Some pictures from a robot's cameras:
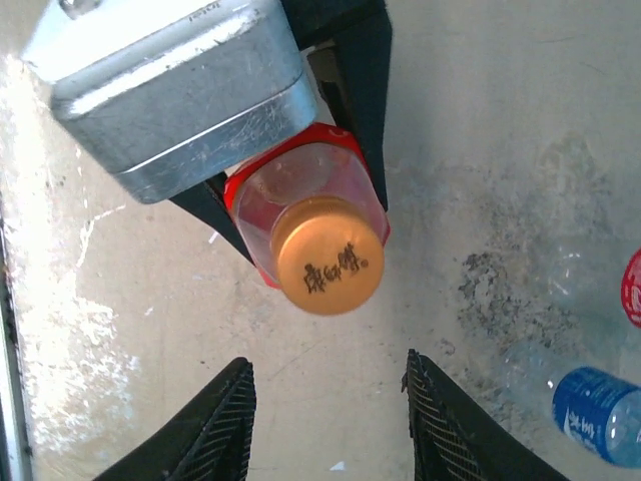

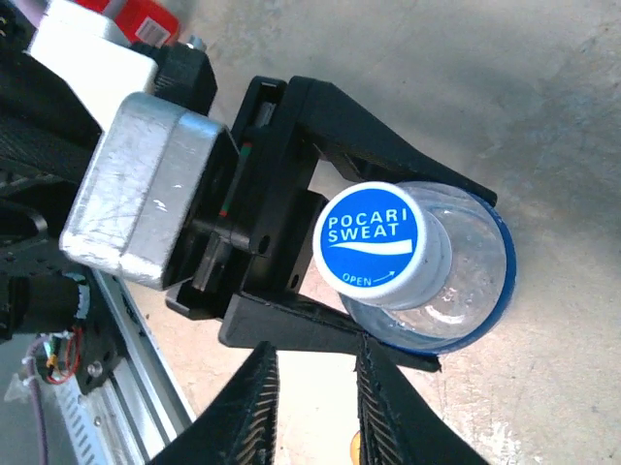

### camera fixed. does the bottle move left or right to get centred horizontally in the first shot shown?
left

